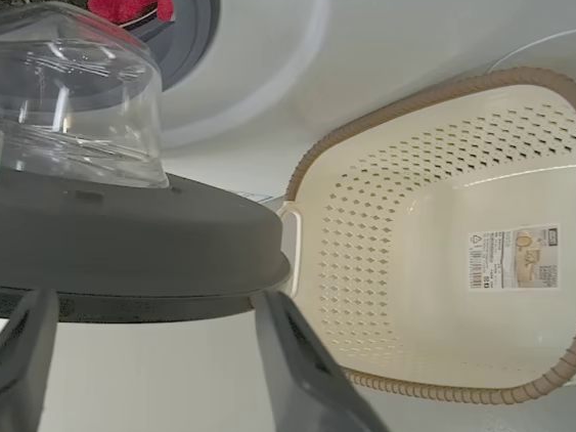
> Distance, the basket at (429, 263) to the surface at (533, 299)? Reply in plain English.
Around 11.9 cm.
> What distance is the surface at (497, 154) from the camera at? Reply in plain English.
Looks like 53.0 cm.
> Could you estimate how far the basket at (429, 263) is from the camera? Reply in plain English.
Approximately 62.2 cm.
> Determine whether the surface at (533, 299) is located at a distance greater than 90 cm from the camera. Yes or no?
No
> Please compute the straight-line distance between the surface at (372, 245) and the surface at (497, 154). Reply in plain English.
Approximately 15.0 cm.
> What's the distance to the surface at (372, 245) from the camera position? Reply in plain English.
It's 60.4 cm away.
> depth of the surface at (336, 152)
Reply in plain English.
It's about 55.5 cm away.
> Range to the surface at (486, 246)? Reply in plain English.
About 57.2 cm.
